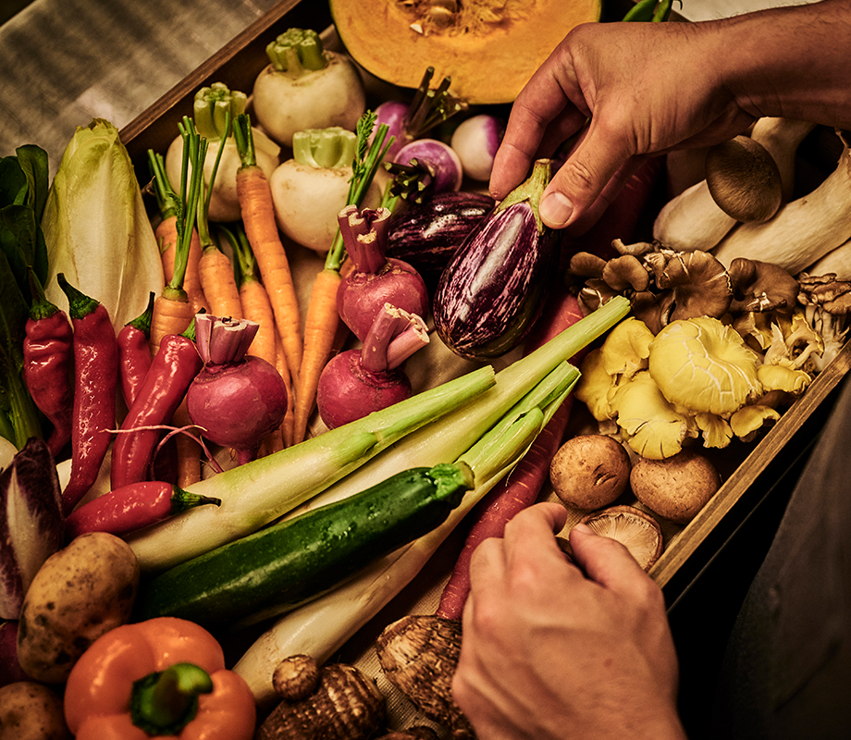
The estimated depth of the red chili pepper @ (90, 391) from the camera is 16.3 in.
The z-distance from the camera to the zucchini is 14.4 in.
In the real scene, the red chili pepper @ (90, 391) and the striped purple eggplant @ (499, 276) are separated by 8.5 in, point to point.
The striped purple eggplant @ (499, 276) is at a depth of 16.4 in.
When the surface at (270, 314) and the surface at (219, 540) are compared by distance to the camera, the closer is the surface at (219, 540).
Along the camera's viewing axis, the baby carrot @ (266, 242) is 18.9 in out.
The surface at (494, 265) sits 16.5 in from the camera.
